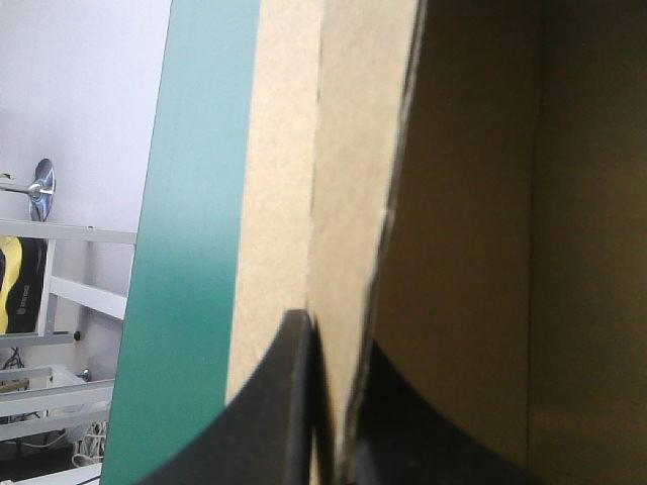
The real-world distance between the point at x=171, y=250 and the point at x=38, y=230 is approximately 1.09 m.
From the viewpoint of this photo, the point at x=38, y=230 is 1.33 m away.
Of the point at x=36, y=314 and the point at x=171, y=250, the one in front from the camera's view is the point at x=171, y=250.
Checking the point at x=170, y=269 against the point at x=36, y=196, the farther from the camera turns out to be the point at x=36, y=196.
